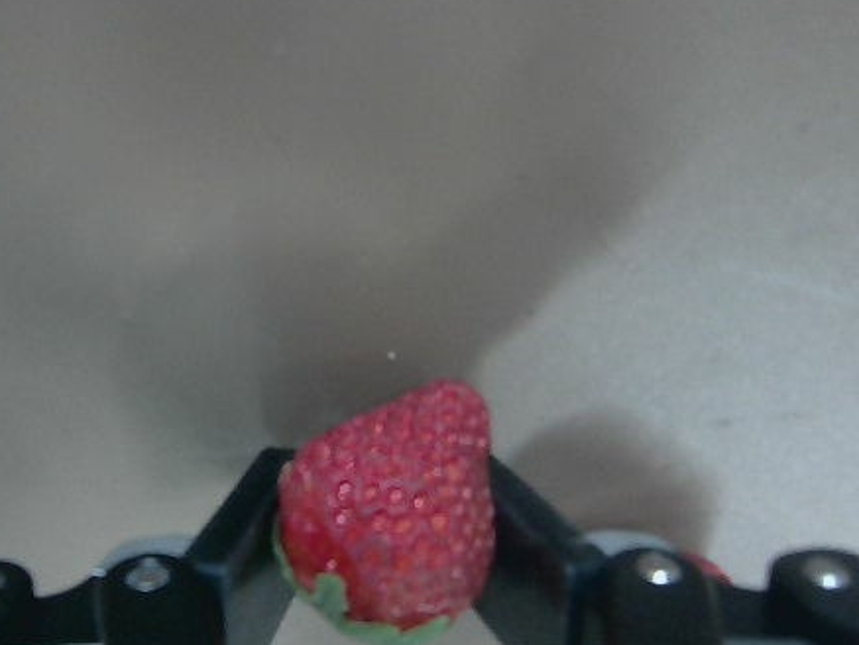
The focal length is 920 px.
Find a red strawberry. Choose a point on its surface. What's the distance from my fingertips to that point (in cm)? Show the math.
Where the fingertips would meet: at (375, 491), depth ≈ 15.9 cm
Red strawberry: at (386, 508), depth ≈ 12.3 cm
Ahead = object depth - fingertip depth = 12.3 - 15.9 = -3.6 cm
Right of the fingertips ≈ -0.1 cm
Down from the fingertips ≈ -0.6 cm
Total distance = √(ahead² + right² + down²) = √((-3.6)² + (-0.1)² + (-0.6)²) = 3.7 cm
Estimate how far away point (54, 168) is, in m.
0.120
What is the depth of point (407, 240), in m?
0.124
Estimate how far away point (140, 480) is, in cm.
15.4
